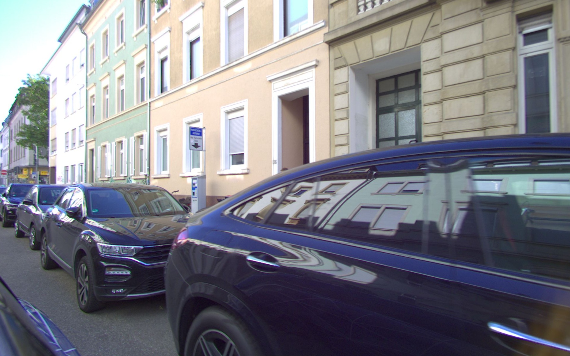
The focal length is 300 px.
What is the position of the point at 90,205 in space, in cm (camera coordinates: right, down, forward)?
(-274, 40, 426)

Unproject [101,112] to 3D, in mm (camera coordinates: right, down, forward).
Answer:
(-10774, -3781, 17831)

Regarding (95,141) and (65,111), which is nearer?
(95,141)

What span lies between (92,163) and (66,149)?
21.5 feet

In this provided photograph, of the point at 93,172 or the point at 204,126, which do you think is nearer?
the point at 204,126

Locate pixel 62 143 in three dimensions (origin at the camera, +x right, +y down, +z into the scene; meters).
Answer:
(-17.79, -2.63, 24.21)

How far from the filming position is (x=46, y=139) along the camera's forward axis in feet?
96.7

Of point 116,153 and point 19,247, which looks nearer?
point 19,247

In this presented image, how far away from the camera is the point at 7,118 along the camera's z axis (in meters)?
52.5

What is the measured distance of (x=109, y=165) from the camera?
54.6 feet

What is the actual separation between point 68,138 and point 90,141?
609 centimetres

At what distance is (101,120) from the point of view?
1784 centimetres

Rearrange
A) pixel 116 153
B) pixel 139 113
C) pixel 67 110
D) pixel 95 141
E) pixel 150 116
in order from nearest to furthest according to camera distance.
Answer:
pixel 150 116 < pixel 139 113 < pixel 116 153 < pixel 95 141 < pixel 67 110

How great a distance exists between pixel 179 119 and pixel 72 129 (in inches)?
621

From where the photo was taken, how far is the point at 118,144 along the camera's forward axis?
16214 mm

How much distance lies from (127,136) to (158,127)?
11.3 feet

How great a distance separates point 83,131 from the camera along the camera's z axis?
66.5 ft

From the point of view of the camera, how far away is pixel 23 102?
28990 millimetres

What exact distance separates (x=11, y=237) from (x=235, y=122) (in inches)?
291

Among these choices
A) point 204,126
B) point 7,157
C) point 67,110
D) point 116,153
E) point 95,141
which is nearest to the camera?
point 204,126

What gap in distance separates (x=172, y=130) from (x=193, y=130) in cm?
285

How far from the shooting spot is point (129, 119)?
48.7 feet

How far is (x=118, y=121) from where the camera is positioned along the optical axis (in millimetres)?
15933
